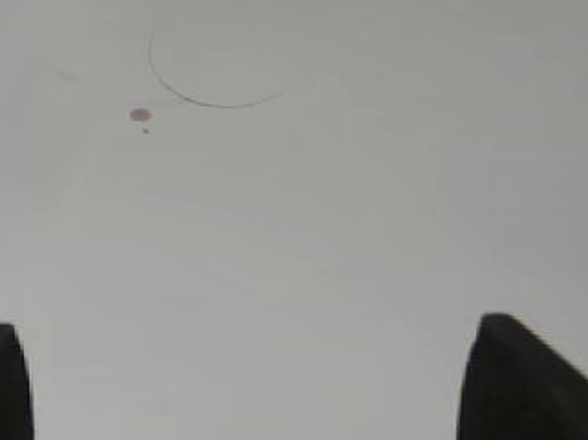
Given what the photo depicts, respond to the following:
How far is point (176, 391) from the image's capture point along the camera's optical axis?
0.345 meters

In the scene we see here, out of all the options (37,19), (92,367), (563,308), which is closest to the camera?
(92,367)

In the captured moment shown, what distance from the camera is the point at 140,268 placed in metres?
0.378

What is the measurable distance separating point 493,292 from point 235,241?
11.2cm

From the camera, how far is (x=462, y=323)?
37.4cm

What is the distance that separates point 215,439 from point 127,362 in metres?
0.047

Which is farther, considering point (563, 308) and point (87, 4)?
point (87, 4)

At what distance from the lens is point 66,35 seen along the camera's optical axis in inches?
18.24

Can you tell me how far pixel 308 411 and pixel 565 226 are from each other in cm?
15.0

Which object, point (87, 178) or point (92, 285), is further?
point (87, 178)

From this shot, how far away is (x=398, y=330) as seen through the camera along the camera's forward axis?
1.212 feet

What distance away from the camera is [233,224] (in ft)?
1.300

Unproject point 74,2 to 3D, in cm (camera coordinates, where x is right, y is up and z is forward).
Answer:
(-11.9, 11.7, 48.0)

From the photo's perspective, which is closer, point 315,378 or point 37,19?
point 315,378

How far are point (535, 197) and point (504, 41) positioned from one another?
0.356 ft

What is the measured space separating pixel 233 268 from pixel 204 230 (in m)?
0.024

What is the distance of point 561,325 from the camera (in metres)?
0.377

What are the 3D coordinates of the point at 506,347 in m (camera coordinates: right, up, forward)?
(0.026, -0.015, 0.110)

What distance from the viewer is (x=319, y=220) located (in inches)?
15.80

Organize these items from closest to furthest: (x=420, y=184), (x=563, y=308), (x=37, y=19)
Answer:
(x=563, y=308), (x=420, y=184), (x=37, y=19)

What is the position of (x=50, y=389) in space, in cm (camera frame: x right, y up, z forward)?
(-9.3, -6.5, 34.2)

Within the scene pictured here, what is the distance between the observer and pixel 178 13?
48.1 cm

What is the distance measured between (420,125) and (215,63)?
0.109 m
